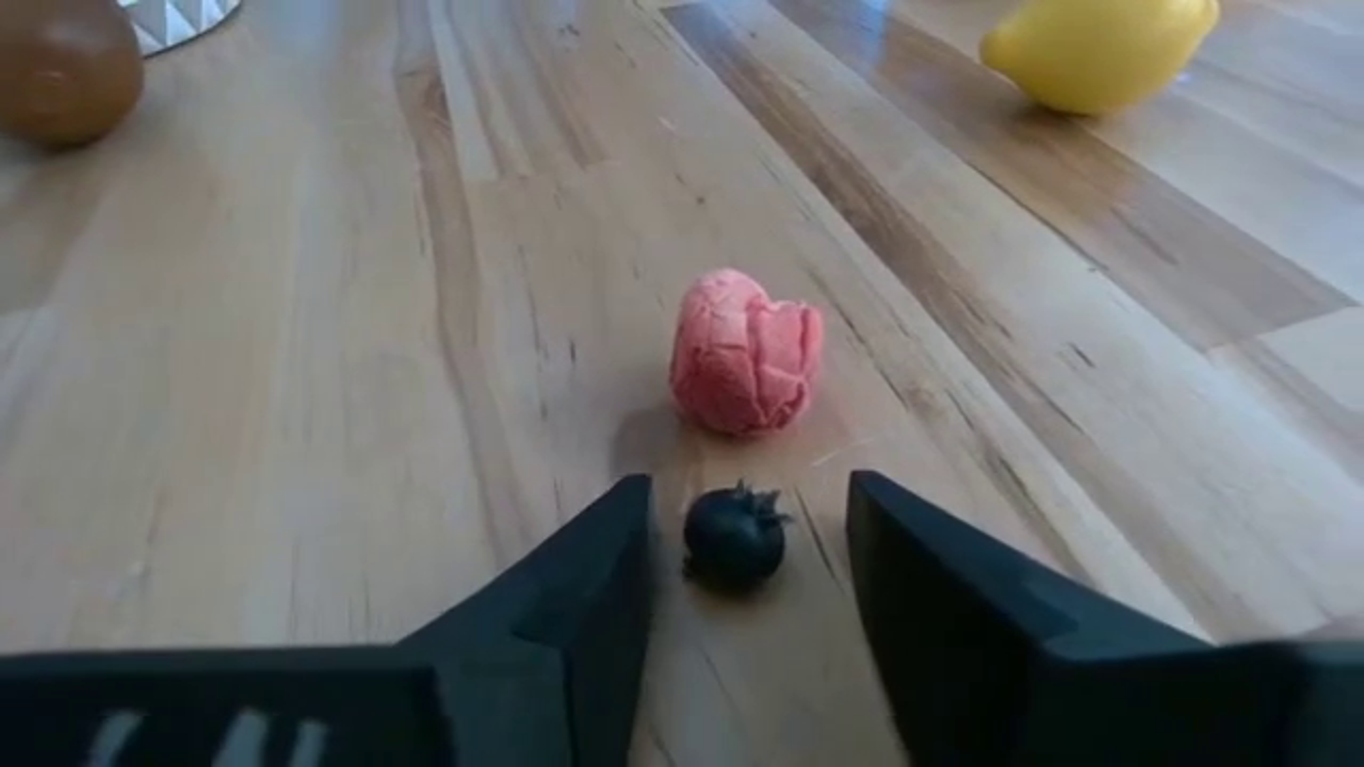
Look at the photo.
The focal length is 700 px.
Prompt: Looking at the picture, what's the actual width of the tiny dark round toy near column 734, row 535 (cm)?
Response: ~1.5 centimetres

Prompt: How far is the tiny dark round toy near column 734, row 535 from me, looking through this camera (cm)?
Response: ~10.3 centimetres

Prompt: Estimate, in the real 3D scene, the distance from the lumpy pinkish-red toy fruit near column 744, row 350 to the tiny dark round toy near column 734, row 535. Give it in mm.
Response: ~30 millimetres

